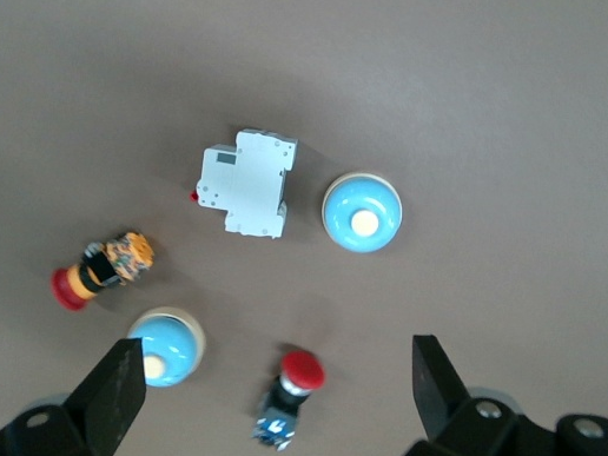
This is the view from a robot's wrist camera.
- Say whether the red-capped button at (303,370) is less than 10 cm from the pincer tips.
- no
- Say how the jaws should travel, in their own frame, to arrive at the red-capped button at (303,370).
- right by 0.9 cm, then down by 12.2 cm, then forward by 19.7 cm
